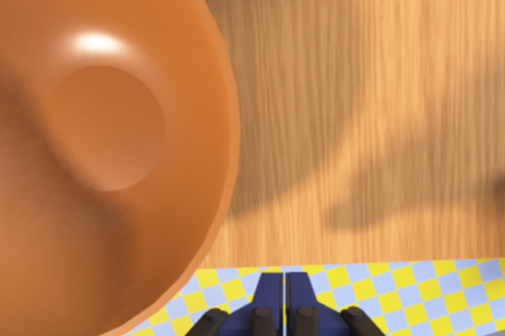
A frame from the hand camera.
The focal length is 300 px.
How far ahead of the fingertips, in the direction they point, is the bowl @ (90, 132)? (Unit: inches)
1.3 in
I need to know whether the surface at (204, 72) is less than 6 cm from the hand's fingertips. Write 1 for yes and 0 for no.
0
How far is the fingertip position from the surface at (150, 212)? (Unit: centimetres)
7.4 cm
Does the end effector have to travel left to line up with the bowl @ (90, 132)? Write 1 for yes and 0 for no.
1
